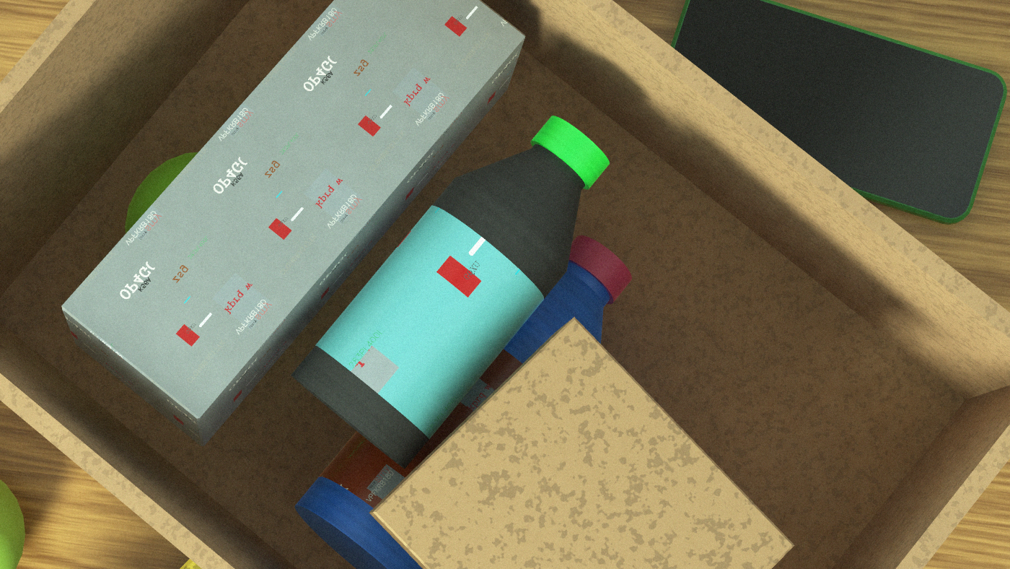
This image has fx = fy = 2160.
Measured from the camera, the closer of the phone located at [854, 100] and the bottle located at [454, 293] is the bottle.
The estimated depth of the surface at [798, 284] from the camera is 97 centimeters.
The box located at [288, 201] appears at a camera distance of 84 centimeters.
The surface at [574, 122] appears at a camera distance of 98 centimeters.
The distance from the camera to the surface at [977, 274] is 97 centimeters.
